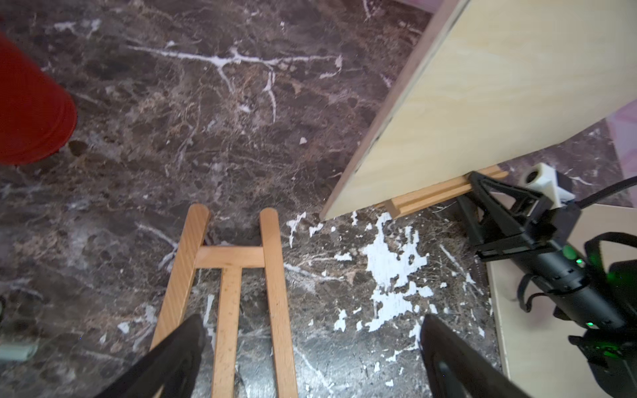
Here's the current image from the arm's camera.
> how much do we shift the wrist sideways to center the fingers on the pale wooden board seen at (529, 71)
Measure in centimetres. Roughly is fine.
15 centimetres right, more or less.
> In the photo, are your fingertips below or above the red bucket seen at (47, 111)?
In the photo, the fingertips are below the red bucket seen at (47, 111).
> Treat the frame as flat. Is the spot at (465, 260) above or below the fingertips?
The spot at (465, 260) appears above the fingertips in the frame.
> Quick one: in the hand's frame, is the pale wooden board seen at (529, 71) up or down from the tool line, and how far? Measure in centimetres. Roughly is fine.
Shift 9 centimetres up.
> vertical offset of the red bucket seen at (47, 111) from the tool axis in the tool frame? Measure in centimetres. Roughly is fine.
Go 6 centimetres up.
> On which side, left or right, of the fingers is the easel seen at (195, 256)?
Left, I think.
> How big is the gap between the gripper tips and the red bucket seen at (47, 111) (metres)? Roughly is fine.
Estimated at 0.29 metres.
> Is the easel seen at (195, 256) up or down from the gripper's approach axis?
Shift down.
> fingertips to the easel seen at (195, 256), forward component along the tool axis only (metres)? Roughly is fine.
Roughly 0.10 metres.
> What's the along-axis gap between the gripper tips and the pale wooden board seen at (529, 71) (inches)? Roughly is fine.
About 4 inches.
